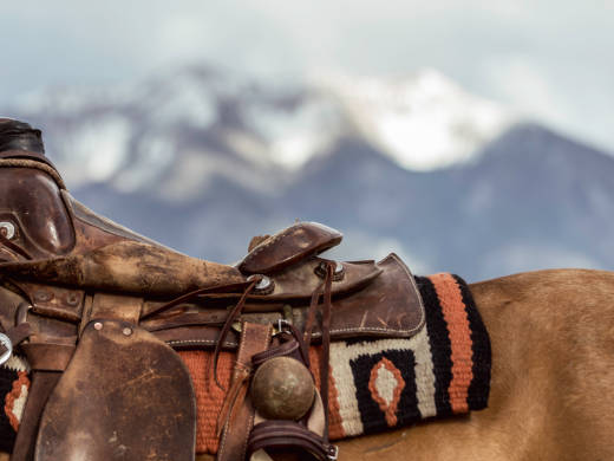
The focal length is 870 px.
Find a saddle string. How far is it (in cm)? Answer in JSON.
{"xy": [227, 330], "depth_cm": 116.4}
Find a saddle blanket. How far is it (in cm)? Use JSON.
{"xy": [356, 363], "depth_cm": 117.8}
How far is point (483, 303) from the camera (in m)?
1.26
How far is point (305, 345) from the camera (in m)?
1.17
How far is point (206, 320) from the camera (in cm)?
117.9
